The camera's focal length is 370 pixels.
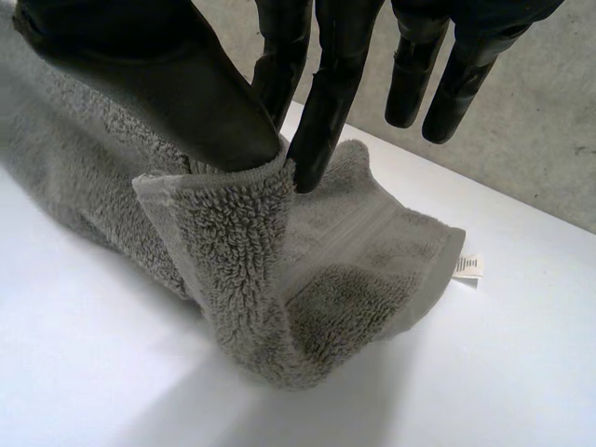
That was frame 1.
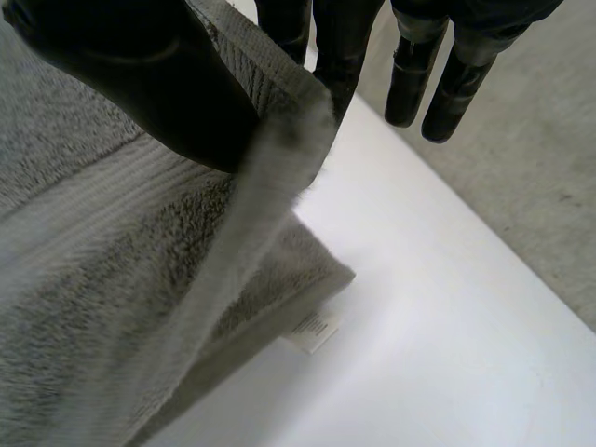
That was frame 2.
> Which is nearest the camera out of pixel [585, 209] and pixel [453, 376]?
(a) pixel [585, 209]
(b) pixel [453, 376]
b
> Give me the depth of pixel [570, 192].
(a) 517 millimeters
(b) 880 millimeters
a
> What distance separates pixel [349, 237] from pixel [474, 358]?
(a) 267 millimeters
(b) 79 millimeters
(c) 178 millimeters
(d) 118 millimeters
c
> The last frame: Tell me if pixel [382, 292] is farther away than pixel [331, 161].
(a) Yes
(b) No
b
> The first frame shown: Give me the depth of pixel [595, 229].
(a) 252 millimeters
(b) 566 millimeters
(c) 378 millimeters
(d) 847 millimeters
b
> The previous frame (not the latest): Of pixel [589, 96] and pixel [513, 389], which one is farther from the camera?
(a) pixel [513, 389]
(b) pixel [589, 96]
b
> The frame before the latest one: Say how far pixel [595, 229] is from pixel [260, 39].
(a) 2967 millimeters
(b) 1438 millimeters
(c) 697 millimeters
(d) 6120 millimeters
c
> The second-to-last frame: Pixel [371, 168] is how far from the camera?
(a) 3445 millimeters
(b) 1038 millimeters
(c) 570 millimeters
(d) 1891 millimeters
c
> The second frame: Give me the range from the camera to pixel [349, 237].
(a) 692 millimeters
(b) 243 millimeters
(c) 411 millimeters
c
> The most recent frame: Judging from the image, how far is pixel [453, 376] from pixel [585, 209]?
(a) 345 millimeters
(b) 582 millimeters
a
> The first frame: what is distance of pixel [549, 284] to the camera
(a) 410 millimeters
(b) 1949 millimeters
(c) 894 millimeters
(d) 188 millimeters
a
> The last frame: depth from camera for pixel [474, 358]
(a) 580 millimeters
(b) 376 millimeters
b
